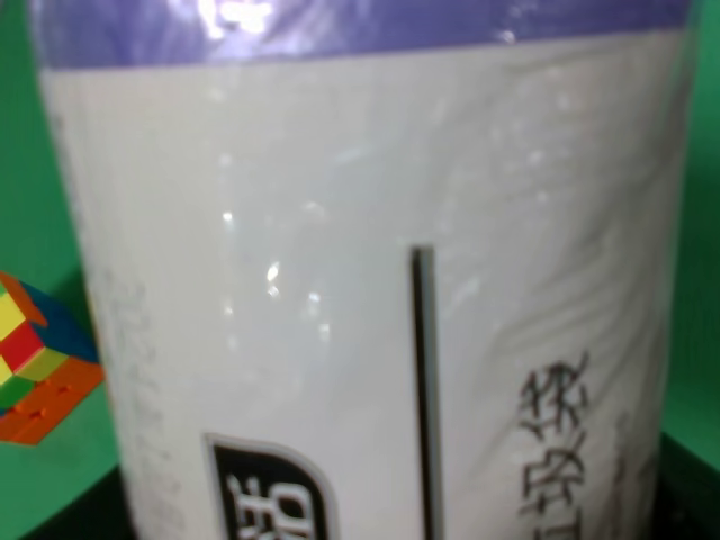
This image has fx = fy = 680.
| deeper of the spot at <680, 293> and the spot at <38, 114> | spot at <38, 114> |
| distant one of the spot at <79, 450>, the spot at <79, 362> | spot at <79, 362> |
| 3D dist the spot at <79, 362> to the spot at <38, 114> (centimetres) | 19.0 |
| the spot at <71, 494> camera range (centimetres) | 10.2 |
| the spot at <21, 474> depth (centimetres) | 9.5 |
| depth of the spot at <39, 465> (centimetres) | 9.7 |
